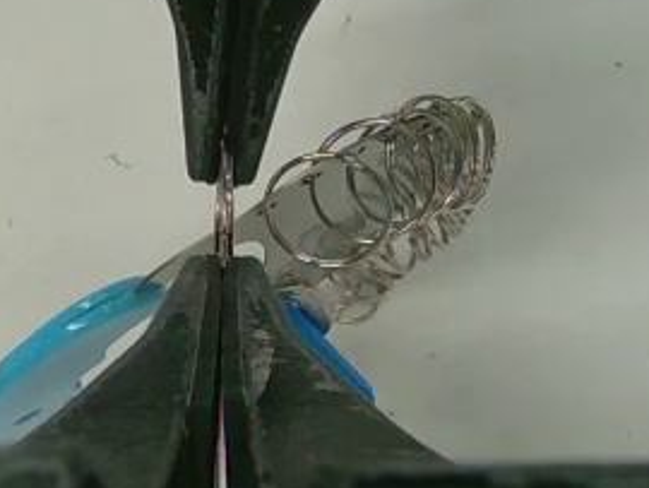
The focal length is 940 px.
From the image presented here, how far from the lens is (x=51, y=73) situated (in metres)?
0.436

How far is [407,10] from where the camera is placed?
13.67 inches

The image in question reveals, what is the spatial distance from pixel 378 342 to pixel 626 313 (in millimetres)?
71

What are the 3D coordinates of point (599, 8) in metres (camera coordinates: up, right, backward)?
(0.077, 0.089, -0.308)

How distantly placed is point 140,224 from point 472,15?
147 mm

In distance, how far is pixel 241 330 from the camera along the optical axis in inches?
4.35

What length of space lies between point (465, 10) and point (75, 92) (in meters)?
0.186

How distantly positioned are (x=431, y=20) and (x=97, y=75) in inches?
6.40

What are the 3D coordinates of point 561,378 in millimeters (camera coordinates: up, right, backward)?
(-35, 62, -260)

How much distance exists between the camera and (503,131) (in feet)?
0.997

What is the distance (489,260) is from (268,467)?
219 mm

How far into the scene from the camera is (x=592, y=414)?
0.253 metres

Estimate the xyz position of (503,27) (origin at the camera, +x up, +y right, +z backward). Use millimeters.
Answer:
(75, 61, -323)

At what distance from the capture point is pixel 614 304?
26.3cm

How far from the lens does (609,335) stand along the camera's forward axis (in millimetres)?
260

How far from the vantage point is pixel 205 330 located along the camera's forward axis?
0.362ft

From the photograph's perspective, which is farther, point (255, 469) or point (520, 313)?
point (520, 313)

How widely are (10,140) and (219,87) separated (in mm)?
313

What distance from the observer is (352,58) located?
0.349 meters
